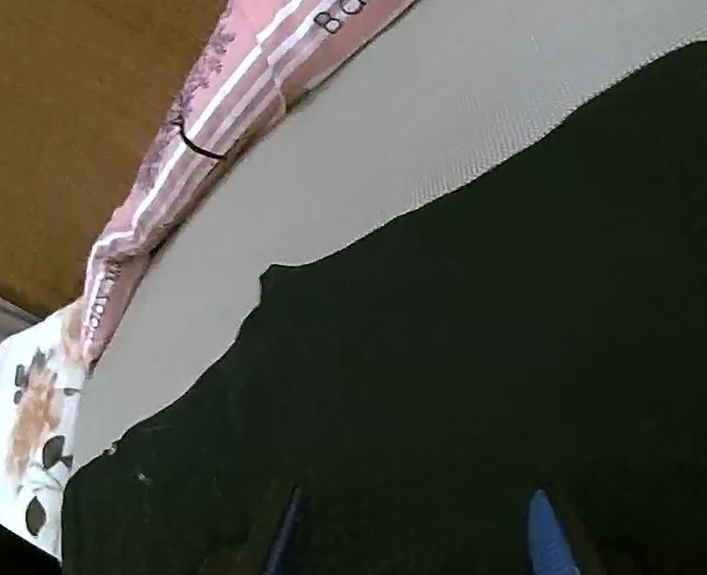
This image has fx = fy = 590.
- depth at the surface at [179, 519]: 33 centimeters.
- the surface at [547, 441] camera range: 16 centimeters.
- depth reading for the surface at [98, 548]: 39 centimeters.
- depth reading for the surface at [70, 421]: 77 centimeters.
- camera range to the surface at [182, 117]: 59 centimeters.
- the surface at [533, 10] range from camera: 31 centimeters.
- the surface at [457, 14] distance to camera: 37 centimeters.
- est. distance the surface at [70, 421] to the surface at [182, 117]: 47 centimeters.
